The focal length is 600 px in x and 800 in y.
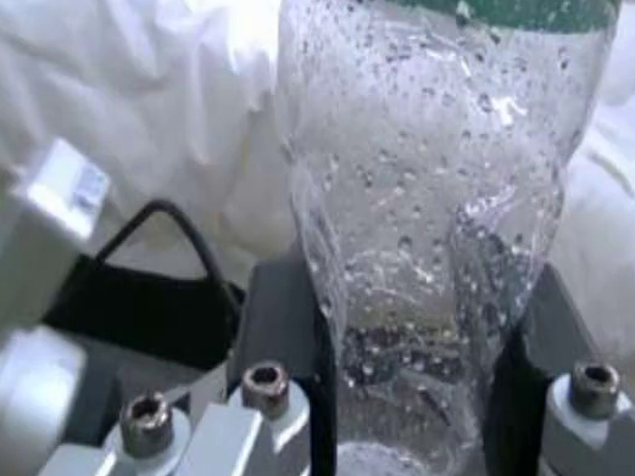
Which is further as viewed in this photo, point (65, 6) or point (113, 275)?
point (113, 275)

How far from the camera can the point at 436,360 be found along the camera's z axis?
0.331ft

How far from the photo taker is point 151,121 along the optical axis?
0.671m

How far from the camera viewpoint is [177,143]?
0.682 m

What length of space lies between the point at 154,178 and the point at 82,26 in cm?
14.0

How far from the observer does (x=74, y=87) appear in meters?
0.645

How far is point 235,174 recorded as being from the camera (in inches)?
28.03

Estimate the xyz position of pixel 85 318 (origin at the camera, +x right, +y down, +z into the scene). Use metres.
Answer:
(-0.302, 0.080, 0.791)

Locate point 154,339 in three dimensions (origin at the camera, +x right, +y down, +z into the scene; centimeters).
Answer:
(-22.1, 10.5, 81.9)

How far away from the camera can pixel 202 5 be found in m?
0.680

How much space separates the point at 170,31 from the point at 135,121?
0.083 metres

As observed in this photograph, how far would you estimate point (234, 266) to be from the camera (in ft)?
2.526

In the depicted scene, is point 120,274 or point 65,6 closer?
point 65,6

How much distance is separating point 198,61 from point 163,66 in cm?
3.7

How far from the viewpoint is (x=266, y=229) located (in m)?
0.742

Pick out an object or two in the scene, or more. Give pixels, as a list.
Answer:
- clear wall [436, 188]

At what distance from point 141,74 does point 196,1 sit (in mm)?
88
